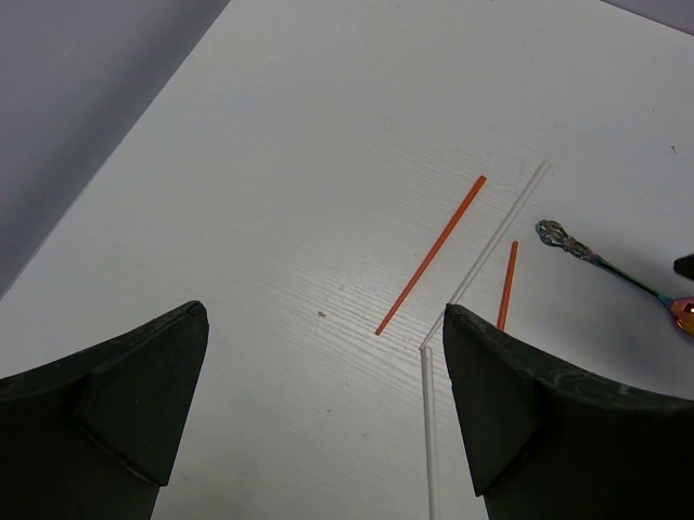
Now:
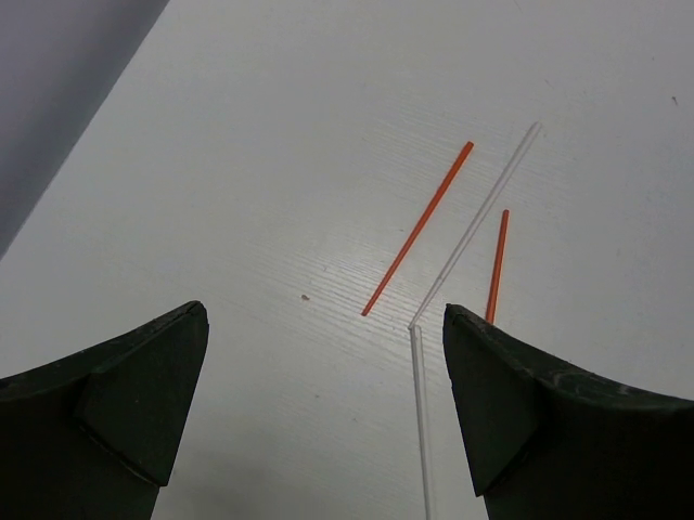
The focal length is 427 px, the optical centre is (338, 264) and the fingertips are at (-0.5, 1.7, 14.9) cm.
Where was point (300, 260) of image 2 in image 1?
[318, 278]
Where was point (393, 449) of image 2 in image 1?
[400, 467]
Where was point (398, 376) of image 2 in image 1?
[408, 395]
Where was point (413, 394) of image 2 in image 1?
[421, 414]
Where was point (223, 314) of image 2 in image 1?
[241, 326]
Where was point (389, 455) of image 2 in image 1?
[397, 473]
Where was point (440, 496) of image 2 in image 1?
[445, 519]
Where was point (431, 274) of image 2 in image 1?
[442, 298]
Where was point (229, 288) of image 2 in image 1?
[247, 302]
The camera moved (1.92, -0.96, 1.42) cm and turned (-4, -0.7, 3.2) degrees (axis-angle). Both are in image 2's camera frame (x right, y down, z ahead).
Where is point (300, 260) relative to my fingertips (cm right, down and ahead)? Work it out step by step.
Match in image 1: (318, 278)
Lens distortion: small
Without the rotation = (318, 278) rotated by (4, 0.7, -3.2) degrees = (323, 249)
Disparity in x = 323 - 300 = 23 px
Pixels from centre = 323 - 338 = -15 px
Depth = (focal length * move right - pixels from centre * move ahead) / disparity = (427 * 1.92 - (-15) * 1.42) / 23 = (819.84 - (-21.3)) / 23 = 841.14 / 23 = 36.6 cm
Right of the camera = (x - centre x) * depth / focal length = (300 - 338) * 36.6 / 427 = -3.3 cm
Down from the camera = (y - centre y) * depth / focal length = (260 - 264) * 36.6 / 427 = -0.3 cm
Offset = (right, down, depth) - fingertips = (-3.3, -0.3, 36.6) - (-0.5, 1.7, 14.9) = (-2.8, -2.0, 21.7) cm
If I closed now, would that point be between the fingertips? no
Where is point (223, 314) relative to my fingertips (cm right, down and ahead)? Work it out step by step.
Match in image 1: (241, 326)
Lens distortion: small
Without the rotation = (241, 326) rotated by (4, 0.7, -3.2) degrees = (250, 301)
Disparity in x = 250 - 223 = 27 px
Pixels from centre = 250 - 338 = -88 px
Depth = (focal length * move right - pixels from centre * move ahead) / disparity = (427 * 1.92 - (-88) * 1.42) / 27 = (819.84 - (-124.96)) / 27 = 944.8 / 27 = 35.0 cm
Right of the camera = (x - centre x) * depth / focal length = (223 - 338) * 35.0 / 427 = -9.4 cm
Down from the camera = (y - centre y) * depth / focal length = (314 - 264) * 35.0 / 427 = 4.1 cm
Offset = (right, down, depth) - fingertips = (-9.4, 4.1, 35.0) - (-0.5, 1.7, 14.9) = (-8.9, 2.4, 20.1) cm
If I closed now, would that point be between the fingertips? no
